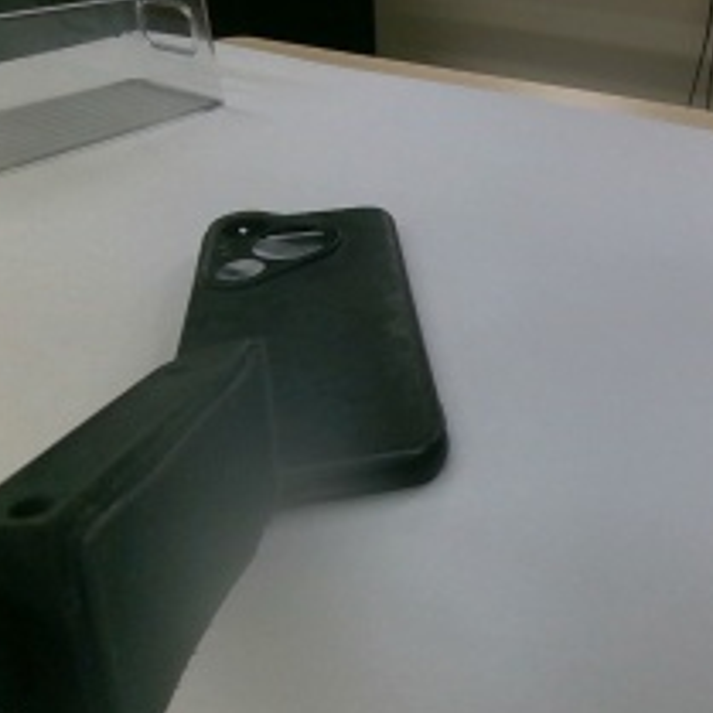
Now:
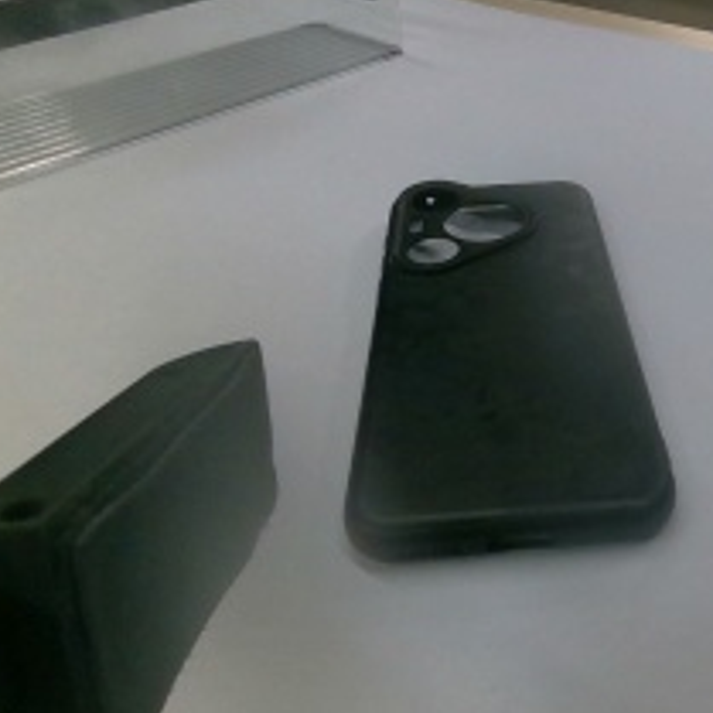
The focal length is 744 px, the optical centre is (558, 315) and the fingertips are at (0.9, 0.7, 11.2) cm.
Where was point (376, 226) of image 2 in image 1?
[189, 256]
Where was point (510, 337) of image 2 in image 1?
[308, 334]
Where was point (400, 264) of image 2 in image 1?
[208, 283]
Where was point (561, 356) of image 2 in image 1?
[353, 346]
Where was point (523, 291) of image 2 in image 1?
[322, 297]
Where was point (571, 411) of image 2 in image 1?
[358, 387]
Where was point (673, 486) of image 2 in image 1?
[447, 438]
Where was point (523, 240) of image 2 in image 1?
[326, 256]
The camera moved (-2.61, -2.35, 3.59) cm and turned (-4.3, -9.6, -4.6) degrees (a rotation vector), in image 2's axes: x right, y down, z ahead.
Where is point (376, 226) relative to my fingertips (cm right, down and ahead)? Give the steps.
Match in image 1: (189, 256)
Lens distortion: small
Corrected for the turn = (189, 256) rotated by (4.3, 9.6, 4.6) degrees = (338, 182)
Parallax in y = 182 - 226 = -44 px
Pixels from centre = 182 - 315 = -133 px
Depth = (focal length * move down - pixels from centre * move ahead) / parallax = (744 * (-2.35) - (-133) * 3.59) / (-44) = (-1748.4 - (-477.47)) / (-44) = -1270.93 / (-44) = 28.9 cm
Right of the camera = (x - centre x) * depth / focal length = (376 - 558) * 28.9 / 744 = -7.1 cm
Down from the camera = (y - centre y) * depth / focal length = (226 - 315) * 28.9 / 744 = -3.5 cm
From the fingertips = (right, down, depth) - fingertips = (-7.1, -3.5, 28.9) - (0.9, 0.7, 11.2) = (-8.0, -4.2, 17.7) cm
Between the fingers? no
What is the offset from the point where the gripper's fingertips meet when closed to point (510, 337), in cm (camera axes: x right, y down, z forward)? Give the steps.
Match in image 1: (308, 334)
Lens distortion: small
Corrected for the turn = (308, 334) rotated by (4.3, 9.6, 4.6) degrees = (442, 264)
Parallax in y = 264 - 337 = -73 px
Pixels from centre = 264 - 315 = -51 px
Depth = (focal length * move down - pixels from centre * move ahead) / parallax = (744 * (-2.35) - (-51) * 3.59) / (-73) = (-1748.4 - (-183.09)) / (-73) = -1565.31 / (-73) = 21.4 cm
Right of the camera = (x - centre x) * depth / focal length = (510 - 558) * 21.4 / 744 = -1.4 cm
Down from the camera = (y - centre y) * depth / focal length = (337 - 315) * 21.4 / 744 = 0.6 cm
From the fingertips = (right, down, depth) - fingertips = (-1.4, 0.6, 21.4) - (0.9, 0.7, 11.2) = (-2.3, -0.1, 10.2) cm
Between the fingers? no
